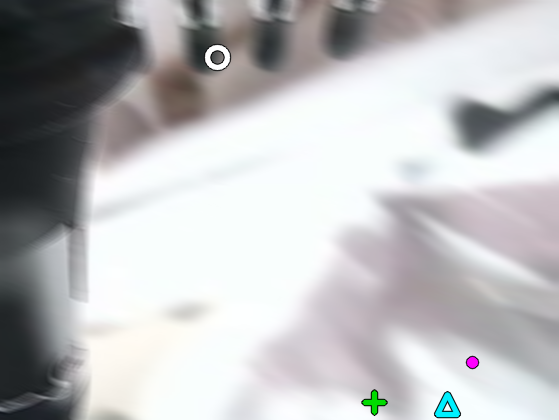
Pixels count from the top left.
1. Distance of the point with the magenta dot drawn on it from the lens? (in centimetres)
About 15.2 centimetres from the camera.
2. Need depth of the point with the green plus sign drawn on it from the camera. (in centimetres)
Roughly 14.8 centimetres from the viewpoint.
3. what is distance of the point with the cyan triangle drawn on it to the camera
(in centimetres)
The depth is 14.3 centimetres.
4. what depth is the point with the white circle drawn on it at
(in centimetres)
Around 16.9 centimetres.
